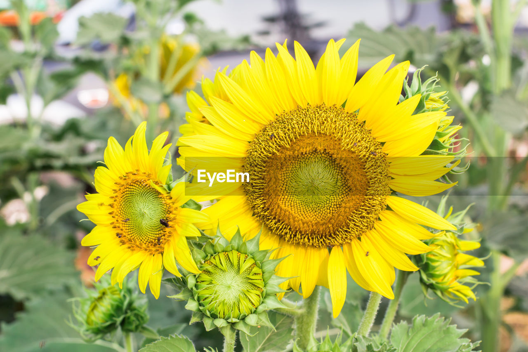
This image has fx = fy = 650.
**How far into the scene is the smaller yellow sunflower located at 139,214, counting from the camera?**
16.8 inches

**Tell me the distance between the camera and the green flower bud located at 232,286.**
17.0 inches

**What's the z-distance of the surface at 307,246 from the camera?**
18.2 inches

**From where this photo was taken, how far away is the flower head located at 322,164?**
17.8 inches

